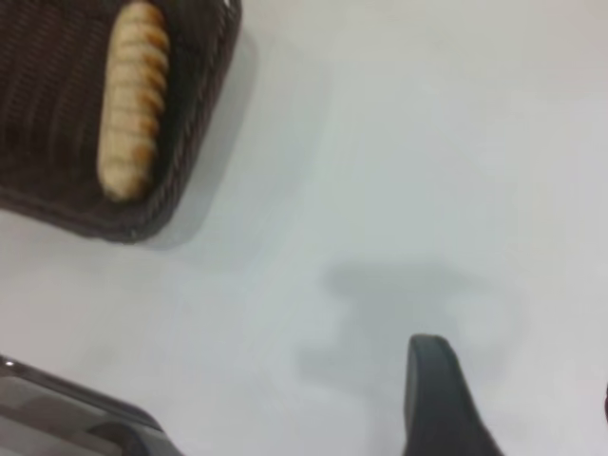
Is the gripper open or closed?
The gripper looks open, with a wide gap between its dark parts.

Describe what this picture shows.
A bread loaf lies in a dark woven basket on a white surface, with dark gripper parts visible along the bottom of the view.

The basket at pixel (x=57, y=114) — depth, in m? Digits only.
0.471

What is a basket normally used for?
A basket is normally used for holding or carrying things.

